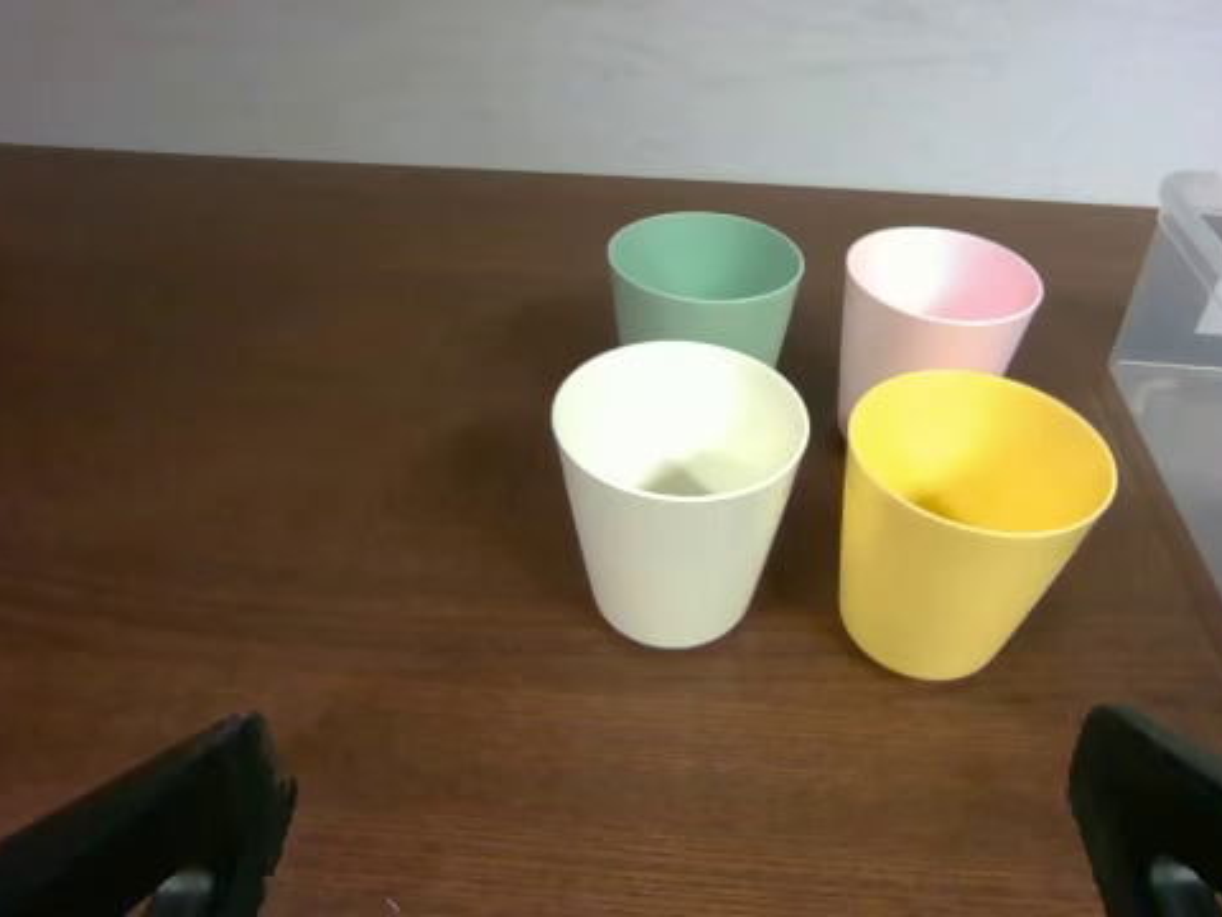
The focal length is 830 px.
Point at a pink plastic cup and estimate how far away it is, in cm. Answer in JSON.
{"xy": [943, 291], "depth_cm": 36.0}
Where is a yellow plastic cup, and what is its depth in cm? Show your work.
Pixel: (981, 467)
Opposite edges: (851, 636), (1030, 389)
Apparent size = sqrt((1030 - 851)^2 + (636 - 389)^2) = 305 px
Actual size ≈ 10.2 cm
Depth = focal length * actual size / apparent size = 830 * 10.2 / 305 = 27.8 cm
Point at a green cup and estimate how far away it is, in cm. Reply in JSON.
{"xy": [703, 266], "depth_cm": 36.6}
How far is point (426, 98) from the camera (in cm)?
57.6
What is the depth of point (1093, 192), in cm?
58.7
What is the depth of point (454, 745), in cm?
25.8
